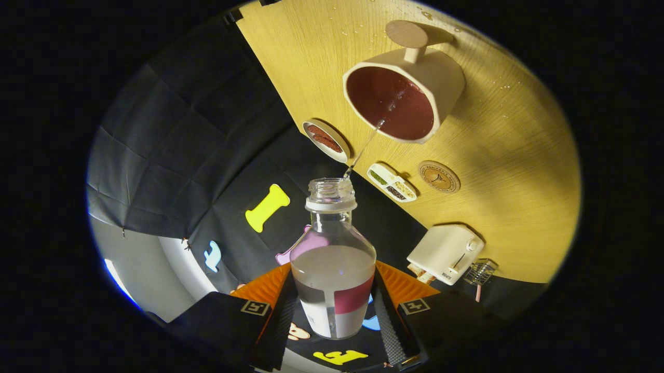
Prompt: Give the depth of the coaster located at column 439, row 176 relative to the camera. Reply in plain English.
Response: The estimated depth of the coaster located at column 439, row 176 from the camera is 28.0 cm.

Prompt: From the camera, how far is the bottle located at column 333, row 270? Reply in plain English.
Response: Seen from the camera, the bottle located at column 333, row 270 lies at a depth of 9.1 cm.

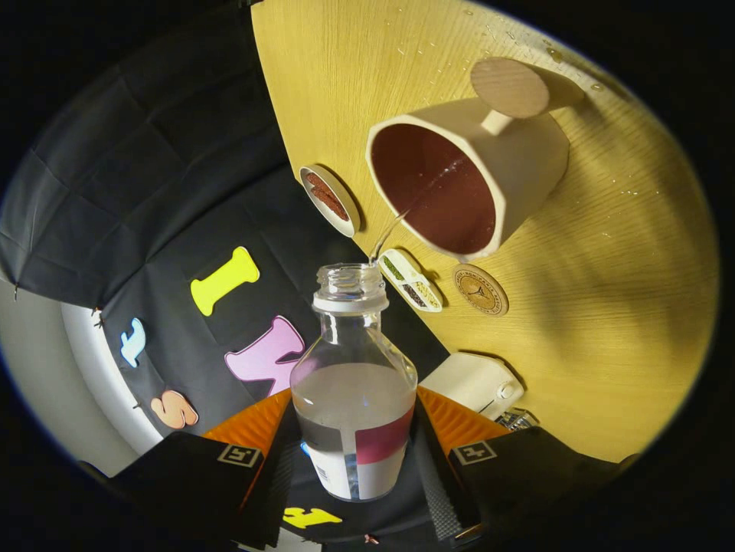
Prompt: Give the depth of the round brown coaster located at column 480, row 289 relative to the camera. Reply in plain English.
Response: The estimated depth of the round brown coaster located at column 480, row 289 from the camera is 30.7 cm.

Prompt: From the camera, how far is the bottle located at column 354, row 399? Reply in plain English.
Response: Seen from the camera, the bottle located at column 354, row 399 lies at a depth of 9.1 cm.

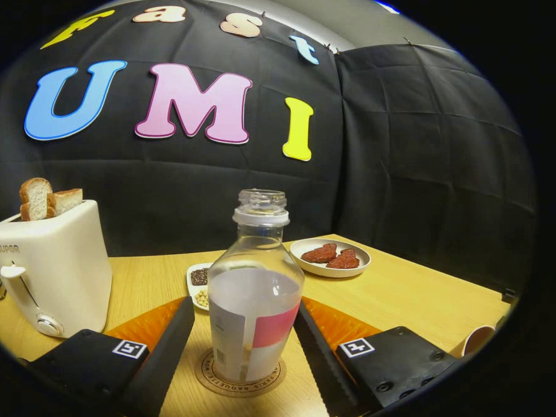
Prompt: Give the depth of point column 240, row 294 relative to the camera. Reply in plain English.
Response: The estimated depth of point column 240, row 294 from the camera is 9.3 cm.

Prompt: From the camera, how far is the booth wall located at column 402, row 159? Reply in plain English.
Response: Seen from the camera, the booth wall located at column 402, row 159 lies at a depth of 83.6 cm.

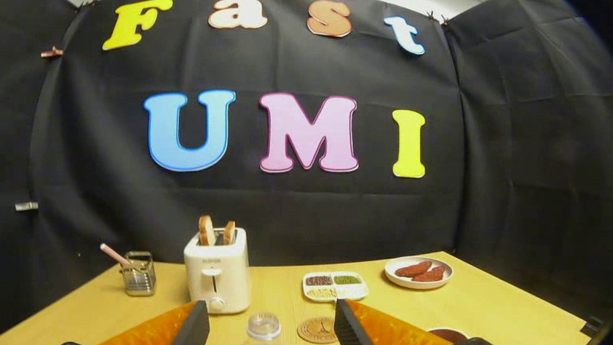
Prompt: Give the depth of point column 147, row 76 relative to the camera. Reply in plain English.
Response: The estimated depth of point column 147, row 76 from the camera is 76.2 cm.

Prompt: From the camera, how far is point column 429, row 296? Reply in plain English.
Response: Seen from the camera, point column 429, row 296 lies at a depth of 48.0 cm.

